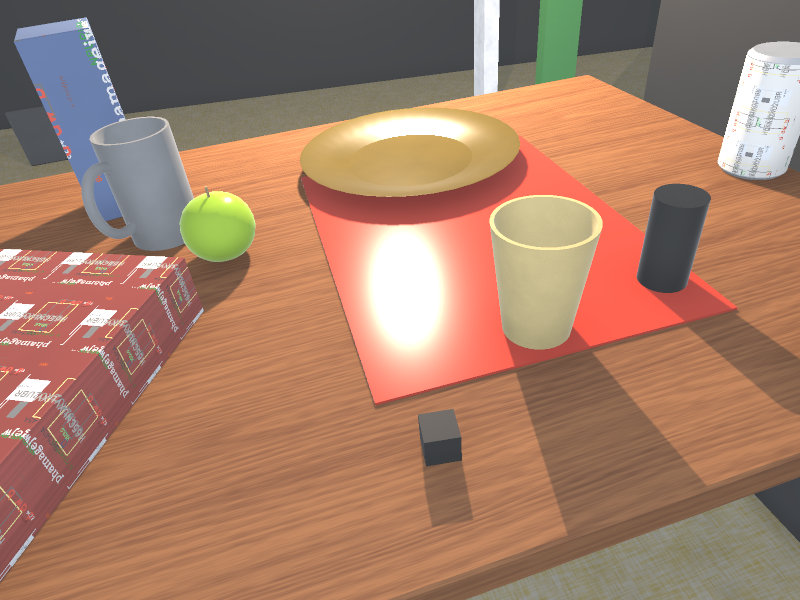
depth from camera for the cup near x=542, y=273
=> It's 0.364 metres away.
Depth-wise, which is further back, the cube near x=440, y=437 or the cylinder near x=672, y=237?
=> The cylinder is the farther one.
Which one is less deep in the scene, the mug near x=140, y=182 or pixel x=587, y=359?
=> Pixel x=587, y=359 is closest.
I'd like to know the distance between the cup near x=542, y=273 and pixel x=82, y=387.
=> approx 0.301 metres
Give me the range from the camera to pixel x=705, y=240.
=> Somewhere near 0.514 metres.
